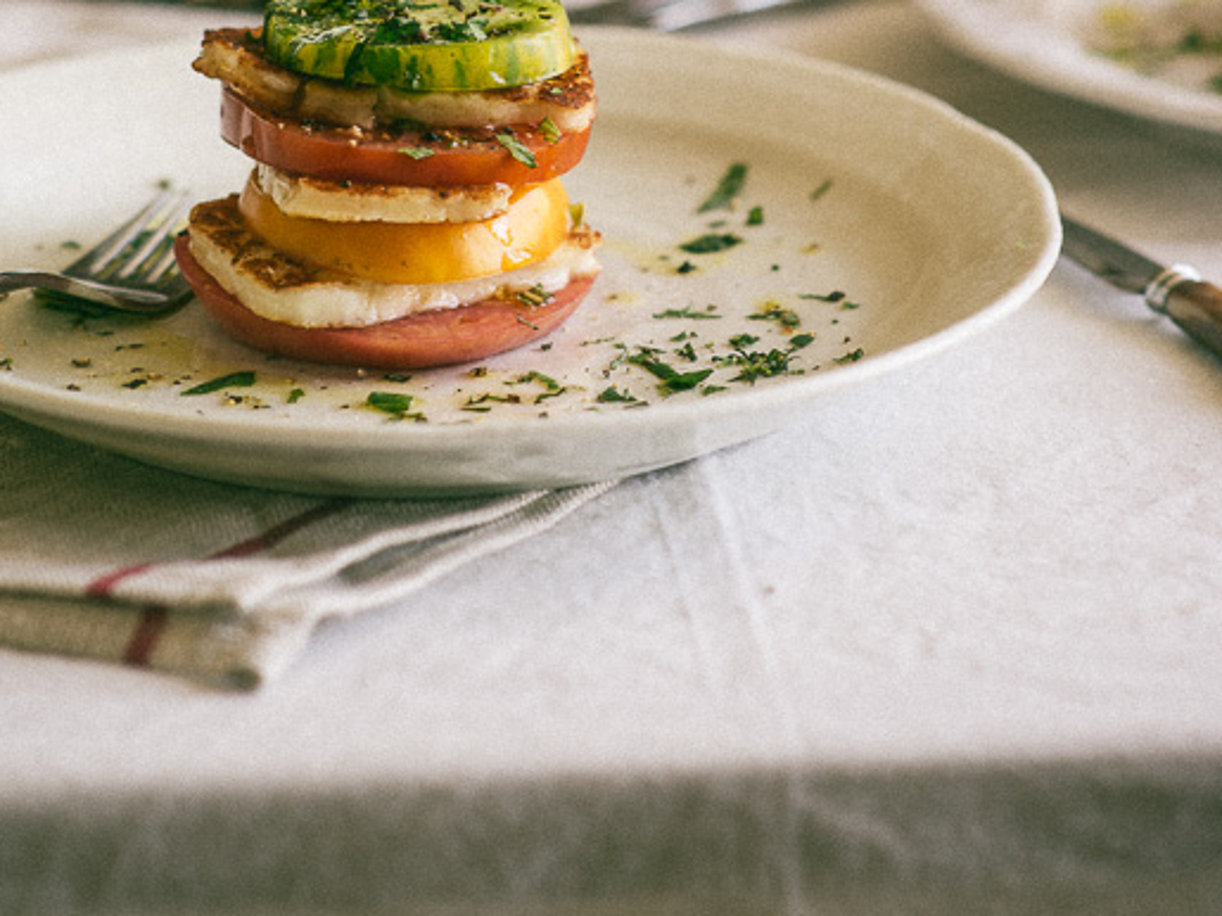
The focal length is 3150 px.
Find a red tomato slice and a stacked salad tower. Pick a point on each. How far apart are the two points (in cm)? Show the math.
Red tomato slice: at (392, 335), depth ≈ 61.1 cm
Stacked salad tower: at (397, 169), depth ≈ 61.4 cm
Gap in the image plane ≈ 3.2 cm
Depth gap = 61.4 - 61.1 = 0.3 cm
Distance = √(gap in the image plane² + depth gap²) = √(3.2² + 0.3²) = 3.2 cm
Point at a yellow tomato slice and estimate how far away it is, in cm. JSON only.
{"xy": [416, 238], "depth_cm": 61.6}
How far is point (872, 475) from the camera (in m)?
0.610
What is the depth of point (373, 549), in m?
0.568
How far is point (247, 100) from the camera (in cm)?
63.0
